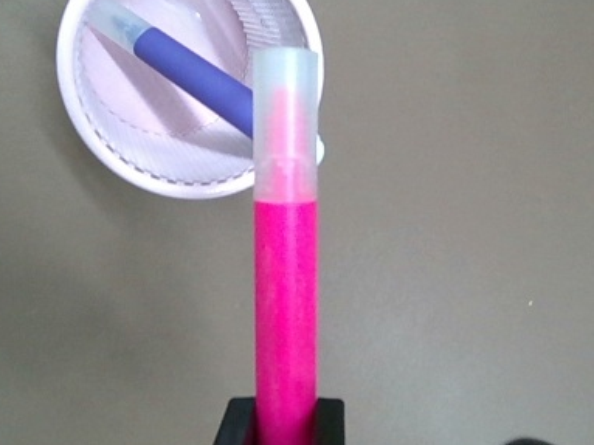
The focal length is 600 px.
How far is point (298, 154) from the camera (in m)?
0.143
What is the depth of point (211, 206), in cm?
32.4
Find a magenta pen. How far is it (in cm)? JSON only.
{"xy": [284, 72], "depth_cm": 14.2}
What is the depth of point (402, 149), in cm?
35.7
